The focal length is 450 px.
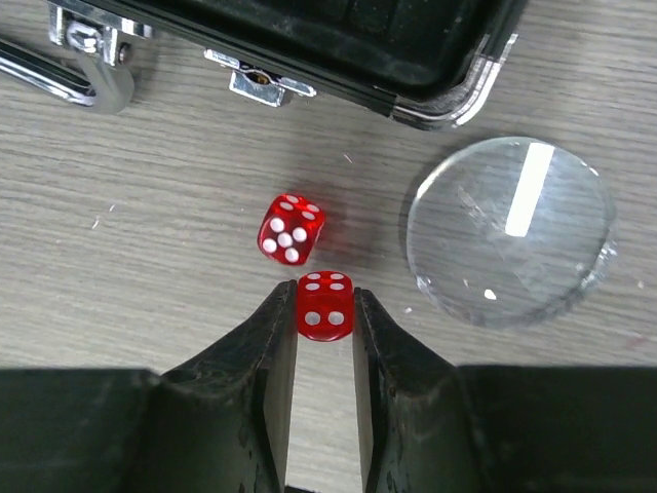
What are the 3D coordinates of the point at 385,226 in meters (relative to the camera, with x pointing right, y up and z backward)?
(0.019, 0.007, -0.151)

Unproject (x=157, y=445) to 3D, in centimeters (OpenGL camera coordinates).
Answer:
(-1.5, -1.7, -3.8)

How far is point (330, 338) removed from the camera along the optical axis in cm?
14.5

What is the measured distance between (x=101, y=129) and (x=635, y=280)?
0.189 meters

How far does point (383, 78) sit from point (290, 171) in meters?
0.059

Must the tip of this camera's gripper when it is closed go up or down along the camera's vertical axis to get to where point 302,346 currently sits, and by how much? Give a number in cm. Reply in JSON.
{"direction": "down", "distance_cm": 2.3}

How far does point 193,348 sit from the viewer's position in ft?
0.611

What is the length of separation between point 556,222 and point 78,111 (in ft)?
0.536

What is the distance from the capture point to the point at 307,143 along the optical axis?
0.145 metres

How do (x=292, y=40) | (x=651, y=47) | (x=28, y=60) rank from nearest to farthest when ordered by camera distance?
(x=292, y=40)
(x=651, y=47)
(x=28, y=60)

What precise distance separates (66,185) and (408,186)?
0.126 metres

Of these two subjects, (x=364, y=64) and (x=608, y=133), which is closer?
(x=364, y=64)

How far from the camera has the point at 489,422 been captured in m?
0.032

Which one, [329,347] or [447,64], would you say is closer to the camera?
[447,64]

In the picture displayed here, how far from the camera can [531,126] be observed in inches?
5.18

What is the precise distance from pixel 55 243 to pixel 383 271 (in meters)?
0.130

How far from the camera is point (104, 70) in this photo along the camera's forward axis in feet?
0.396

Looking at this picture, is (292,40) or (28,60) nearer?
(292,40)

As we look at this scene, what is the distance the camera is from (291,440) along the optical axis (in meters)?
0.198

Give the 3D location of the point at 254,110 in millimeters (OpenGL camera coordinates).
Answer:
(-24, 44, -144)

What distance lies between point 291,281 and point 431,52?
0.085 m

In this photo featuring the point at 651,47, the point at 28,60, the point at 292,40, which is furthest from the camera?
the point at 28,60

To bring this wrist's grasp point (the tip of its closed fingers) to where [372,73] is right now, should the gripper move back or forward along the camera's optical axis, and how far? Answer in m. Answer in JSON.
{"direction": "back", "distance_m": 0.052}

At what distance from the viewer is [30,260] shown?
182 mm

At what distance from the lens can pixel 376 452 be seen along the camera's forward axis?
0.071 m

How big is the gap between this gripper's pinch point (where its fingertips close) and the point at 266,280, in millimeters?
29

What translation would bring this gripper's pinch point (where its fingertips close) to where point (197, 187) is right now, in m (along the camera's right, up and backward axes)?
(-0.045, 0.038, -0.008)
